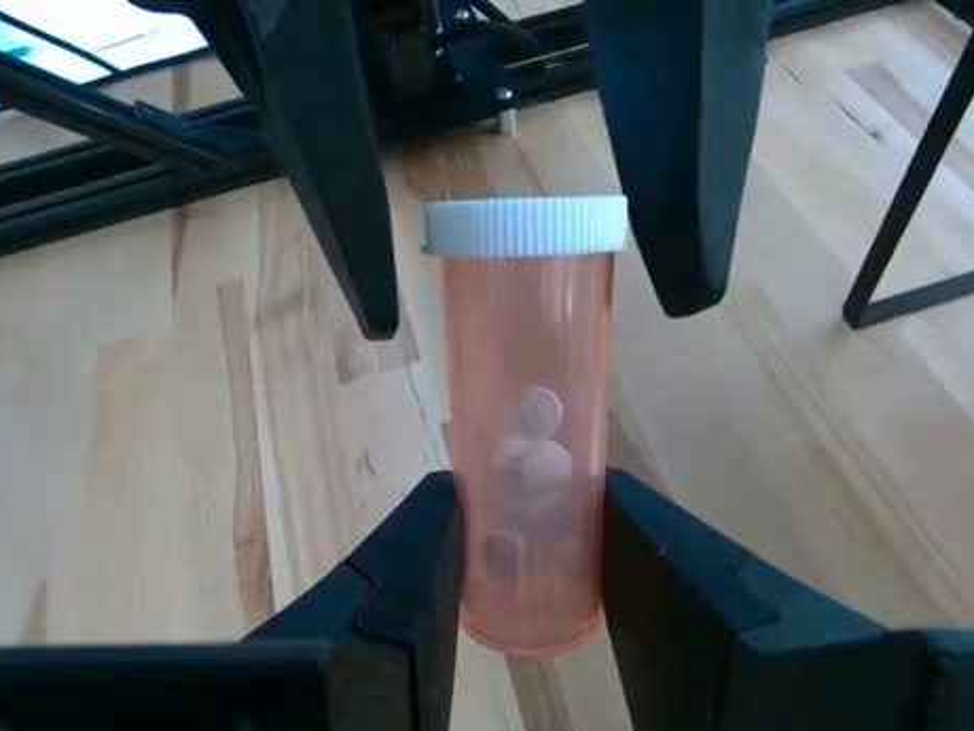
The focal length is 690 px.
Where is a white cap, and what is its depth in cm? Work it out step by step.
Pixel: (560, 225)
Edge pixels: (426, 230), (627, 225)
Apparent span = sqrt((627 - 426)^2 + (230 - 225)^2) = 201 px
True span: about 2.6 cm
Depth = focal length * true span / apparent span = 690 * 2.6 / 201 = 8.9 cm
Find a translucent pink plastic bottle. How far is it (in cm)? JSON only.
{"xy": [526, 251], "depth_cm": 8.4}
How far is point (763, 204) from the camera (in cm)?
38.1
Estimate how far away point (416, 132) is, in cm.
43.6
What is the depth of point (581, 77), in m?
0.45
